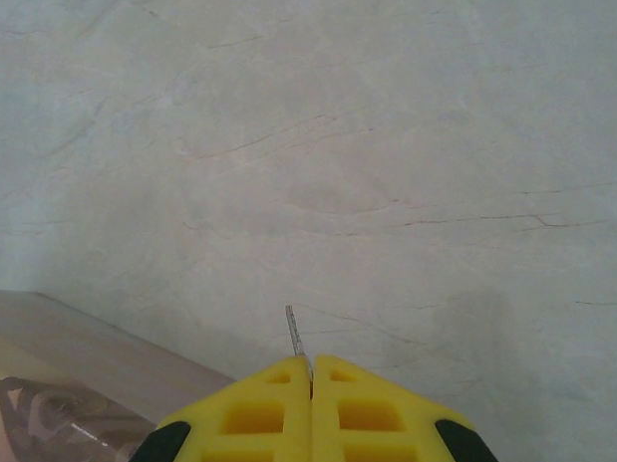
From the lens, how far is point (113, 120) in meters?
0.24

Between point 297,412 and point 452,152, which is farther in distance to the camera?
point 452,152

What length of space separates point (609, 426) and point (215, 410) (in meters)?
0.13

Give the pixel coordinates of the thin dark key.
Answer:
(293, 332)

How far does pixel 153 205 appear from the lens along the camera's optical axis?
0.22 metres

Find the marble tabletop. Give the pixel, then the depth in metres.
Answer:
(389, 140), 0.176 metres

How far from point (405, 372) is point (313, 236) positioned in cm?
6.9

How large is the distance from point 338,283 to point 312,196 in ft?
0.14

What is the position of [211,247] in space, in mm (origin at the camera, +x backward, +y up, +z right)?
(-199, -8, -49)

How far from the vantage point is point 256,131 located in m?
0.20

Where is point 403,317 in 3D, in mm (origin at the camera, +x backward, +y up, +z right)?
(-159, -35, 38)

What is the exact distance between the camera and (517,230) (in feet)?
0.49

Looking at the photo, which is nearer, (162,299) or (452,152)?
(452,152)

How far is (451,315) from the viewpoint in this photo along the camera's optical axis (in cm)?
15.2

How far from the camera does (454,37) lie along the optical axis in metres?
0.18

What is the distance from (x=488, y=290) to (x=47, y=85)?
315 mm

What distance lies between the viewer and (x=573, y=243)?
14.3 cm

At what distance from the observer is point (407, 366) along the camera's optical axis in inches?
6.07
